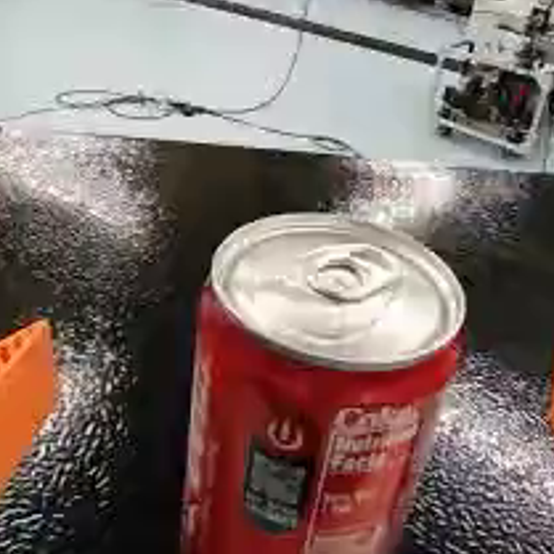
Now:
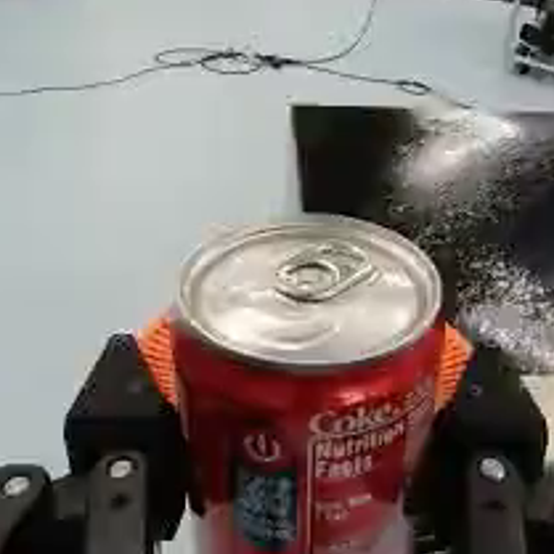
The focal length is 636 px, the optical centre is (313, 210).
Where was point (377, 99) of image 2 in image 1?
[298, 147]
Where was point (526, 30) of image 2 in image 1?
[448, 93]
